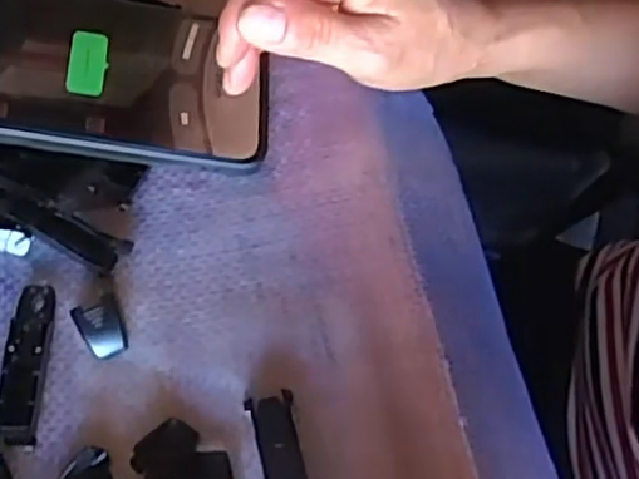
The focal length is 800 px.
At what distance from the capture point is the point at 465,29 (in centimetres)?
33.4

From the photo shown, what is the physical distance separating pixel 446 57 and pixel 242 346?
0.477 feet

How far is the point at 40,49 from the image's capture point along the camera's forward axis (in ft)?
1.07

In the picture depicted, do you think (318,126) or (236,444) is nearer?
(236,444)

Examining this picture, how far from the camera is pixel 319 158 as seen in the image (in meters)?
0.35

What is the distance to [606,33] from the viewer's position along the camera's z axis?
1.199ft

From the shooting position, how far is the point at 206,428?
296 mm

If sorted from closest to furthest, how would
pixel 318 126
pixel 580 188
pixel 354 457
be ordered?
pixel 354 457 < pixel 318 126 < pixel 580 188

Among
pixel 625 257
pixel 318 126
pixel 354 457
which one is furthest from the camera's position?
pixel 625 257

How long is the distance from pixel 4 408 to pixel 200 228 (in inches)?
4.11

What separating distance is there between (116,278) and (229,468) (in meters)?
0.09

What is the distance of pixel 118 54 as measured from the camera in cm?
33.7

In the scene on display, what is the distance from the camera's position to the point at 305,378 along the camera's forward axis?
0.30 m

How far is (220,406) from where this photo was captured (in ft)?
0.98

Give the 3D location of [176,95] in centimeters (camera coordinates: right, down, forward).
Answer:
(-6.2, -6.2, 33.8)

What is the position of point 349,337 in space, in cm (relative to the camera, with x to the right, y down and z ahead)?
(1.1, 3.8, 31.2)

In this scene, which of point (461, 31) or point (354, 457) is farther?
point (461, 31)

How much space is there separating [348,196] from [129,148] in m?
0.09

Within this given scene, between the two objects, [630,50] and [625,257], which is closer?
[630,50]

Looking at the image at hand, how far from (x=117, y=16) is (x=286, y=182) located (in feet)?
0.35

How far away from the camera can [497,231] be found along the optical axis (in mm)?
668

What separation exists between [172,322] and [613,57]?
0.23m

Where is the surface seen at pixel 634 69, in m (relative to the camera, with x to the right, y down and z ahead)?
(0.148, -0.080, 0.386)
